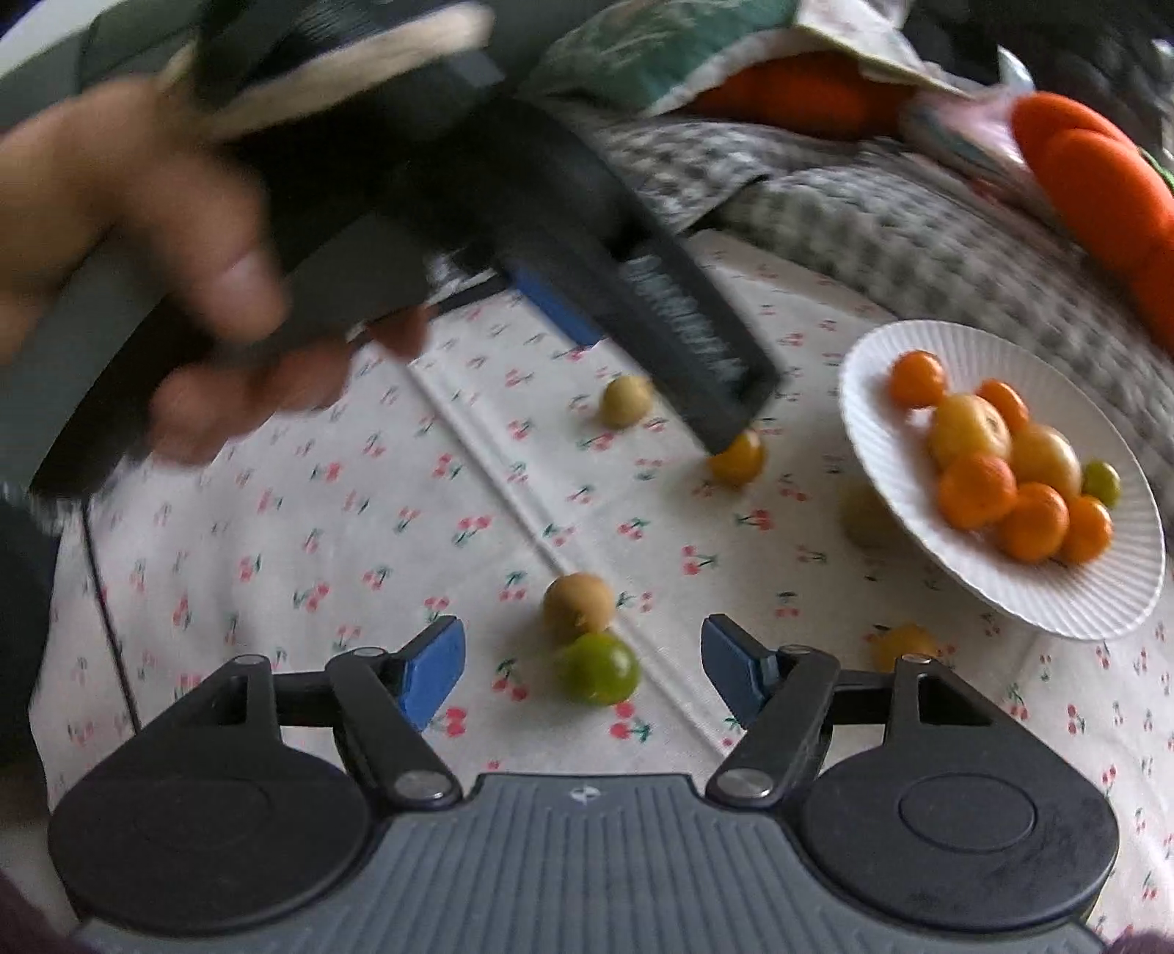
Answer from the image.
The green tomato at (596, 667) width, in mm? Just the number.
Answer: 28
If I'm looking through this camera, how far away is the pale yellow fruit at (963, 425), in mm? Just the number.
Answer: 212
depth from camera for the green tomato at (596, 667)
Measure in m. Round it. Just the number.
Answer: 0.18
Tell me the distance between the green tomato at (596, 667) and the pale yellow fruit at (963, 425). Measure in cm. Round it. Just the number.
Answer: 20
